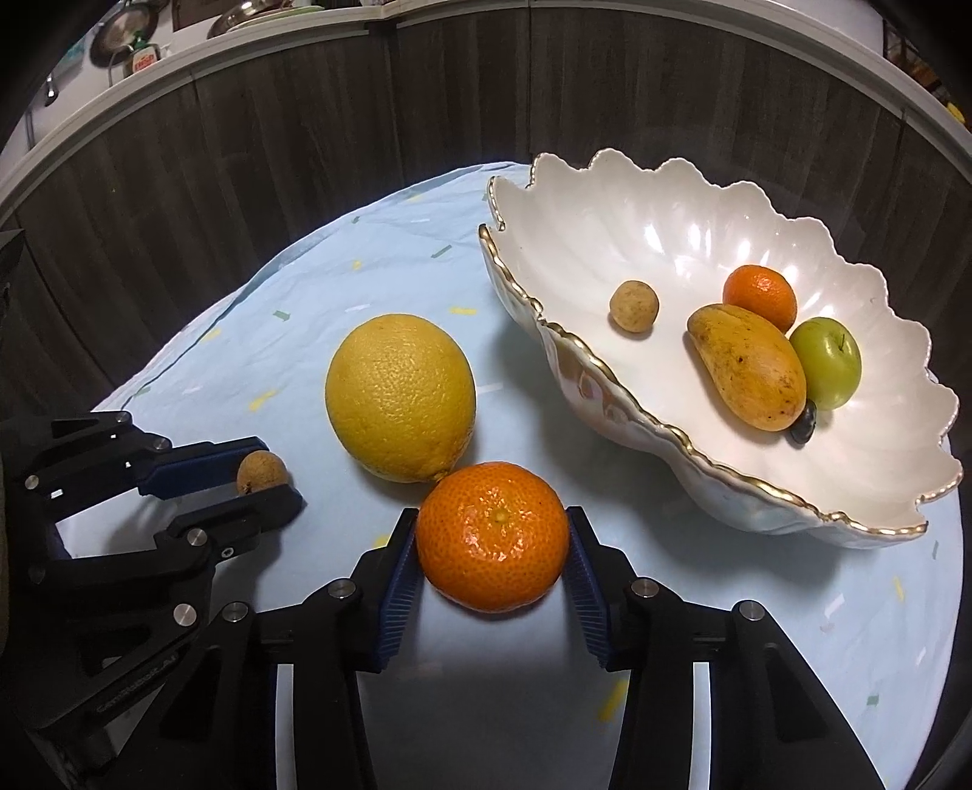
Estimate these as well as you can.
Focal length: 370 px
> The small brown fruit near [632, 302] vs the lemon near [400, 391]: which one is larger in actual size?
the lemon
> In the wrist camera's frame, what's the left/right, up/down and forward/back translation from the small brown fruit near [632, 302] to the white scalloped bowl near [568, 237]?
left 21 mm / up 53 mm / forward 37 mm
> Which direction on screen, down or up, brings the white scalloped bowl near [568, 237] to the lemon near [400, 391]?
down
